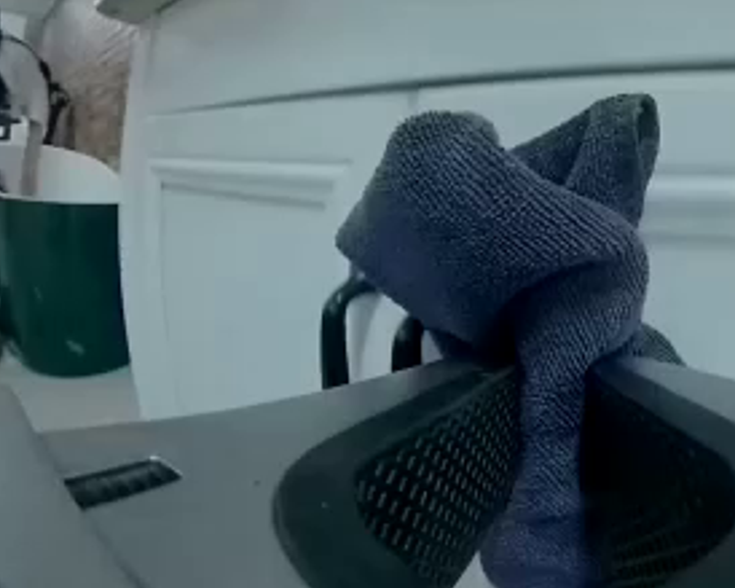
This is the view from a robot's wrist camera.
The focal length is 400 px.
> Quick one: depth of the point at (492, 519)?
It's 10.5 centimeters away.
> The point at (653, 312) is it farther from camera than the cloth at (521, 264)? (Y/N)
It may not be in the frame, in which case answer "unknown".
Y
